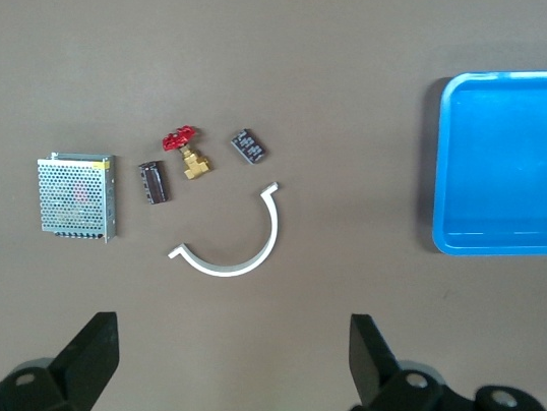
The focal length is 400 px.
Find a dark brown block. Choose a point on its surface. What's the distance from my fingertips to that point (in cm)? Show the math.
Where the fingertips would meet: at (233, 335), depth ~ 16.4 cm
Dark brown block: at (154, 182), depth ~ 58.8 cm
Forward = object depth - fingertip depth = 58.8 - 16.4 = 42.4 cm
Right of the fingertips ~ -14.5 cm
Down from the fingertips ~ -6.8 cm
Distance = sqrt(forward**2 + right**2 + down**2) = sqrt(42.4**2 + (-14.5)**2 + (-6.8)**2) = 45.3 cm
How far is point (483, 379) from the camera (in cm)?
65.5
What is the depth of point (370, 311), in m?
0.639
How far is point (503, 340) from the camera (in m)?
0.640
